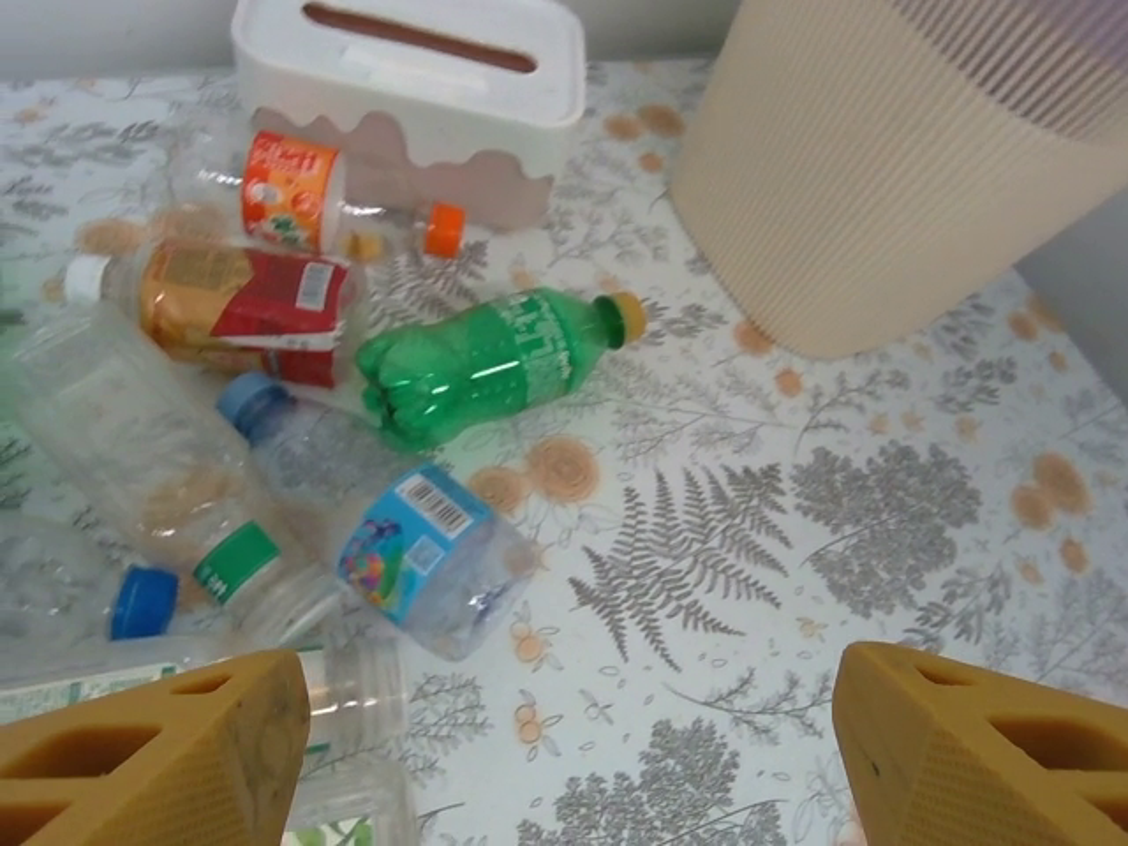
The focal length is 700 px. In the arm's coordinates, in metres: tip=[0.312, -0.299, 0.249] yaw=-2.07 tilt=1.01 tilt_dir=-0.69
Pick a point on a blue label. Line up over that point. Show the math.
Blue label: at (413, 527)
Going straight down, the gripper lands at: (418, 785)
Offset right in the image ≈ -0.016 m
Offset up in the image ≈ 0.088 m
Image right, in the arm's axes = (cos(yaw), sin(yaw)) = (cos(-2.07), sin(-2.07)) = (-0.479, -0.878)
Image up, in the arm's axes = (-sin(yaw), cos(yaw)) = (0.878, -0.479)
Move = offset right × image right + offset up × image up = -0.016 × (-0.479, -0.878) + 0.088 × (0.878, -0.479) = (0.085, -0.028) m
New position = tip + move = (0.312, -0.299) + (0.085, -0.028) = (0.397, -0.327) m
Distance to move = √(0.085² + (-0.028)²) = 0.089 m
Lined up before the move (within 0.02 m)? 0.089 ≥ 0.02, so no
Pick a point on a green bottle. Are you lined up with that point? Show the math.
Green bottle: at (499, 360)
Going straight down, the gripper lands at: (418, 785)
Offset right in the image ≈ 0.017 m
Offset up in the image ≈ 0.181 m
Image right, in the arm's axes = (cos(yaw), sin(yaw)) = (cos(-2.07), sin(-2.07)) = (-0.479, -0.878)
Image up, in the arm's axes = (-sin(yaw), cos(yaw)) = (0.878, -0.479)
Move = offset right × image right + offset up × image up = 0.017 × (-0.479, -0.878) + 0.181 × (0.878, -0.479) = (0.151, -0.102) m
New position = tip + move = (0.312, -0.299) + (0.151, -0.102) = (0.463, -0.401) m
Distance to move = √(0.151² + (-0.102)²) = 0.182 m
Lined up (within 0.02 m)? 0.182 ≥ 0.02, so no
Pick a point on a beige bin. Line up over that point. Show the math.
Beige bin: at (883, 150)
Going straight down, the gripper lands at: (418, 785)
Offset right in the image ≈ 0.190 m
Offset up in the image ≈ 0.274 m
Image right, in the arm's axes = (cos(yaw), sin(yaw)) = (cos(-2.07), sin(-2.07)) = (-0.479, -0.878)
Image up, in the arm's axes = (-sin(yaw), cos(yaw)) = (0.878, -0.479)
Move = offset right × image right + offset up × image up = 0.190 × (-0.479, -0.878) + 0.274 × (0.878, -0.479) = (0.150, -0.298) m
New position = tip + move = (0.312, -0.299) + (0.150, -0.298) = (0.462, -0.597) m
Distance to move = √(0.150² + (-0.298)²) = 0.334 m
Lined up before the move (within 0.02 m)? 0.334 ≥ 0.02, so no
